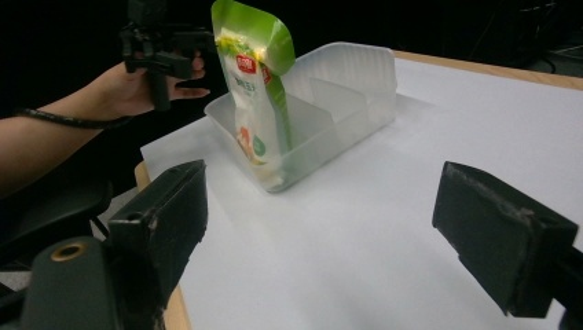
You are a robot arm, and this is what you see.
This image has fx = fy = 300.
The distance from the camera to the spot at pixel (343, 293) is 9.7 in.
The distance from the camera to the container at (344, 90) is 15.5 in.
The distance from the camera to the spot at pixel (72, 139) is 16.2 in.
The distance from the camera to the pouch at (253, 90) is 12.9 in.
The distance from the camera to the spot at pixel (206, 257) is 12.5 in.
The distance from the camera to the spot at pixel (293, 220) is 12.8 in.
